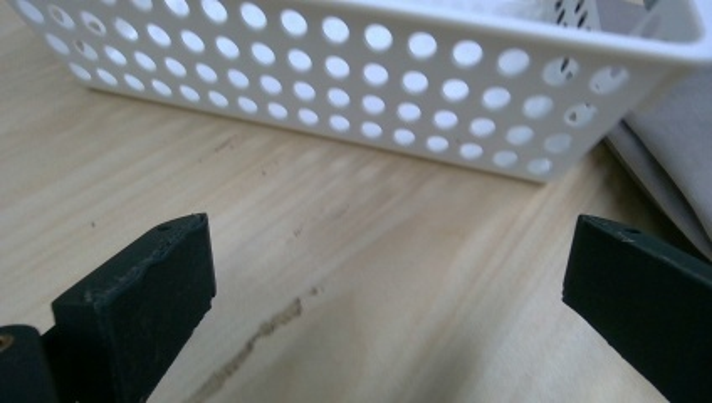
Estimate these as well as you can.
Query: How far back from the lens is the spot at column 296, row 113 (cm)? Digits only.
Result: 16
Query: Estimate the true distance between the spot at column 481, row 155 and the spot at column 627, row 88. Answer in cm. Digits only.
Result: 6
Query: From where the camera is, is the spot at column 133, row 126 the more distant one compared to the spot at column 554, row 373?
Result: yes
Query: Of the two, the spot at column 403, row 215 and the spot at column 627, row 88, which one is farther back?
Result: spot at column 403, row 215
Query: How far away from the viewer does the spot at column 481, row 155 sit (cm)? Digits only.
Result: 16
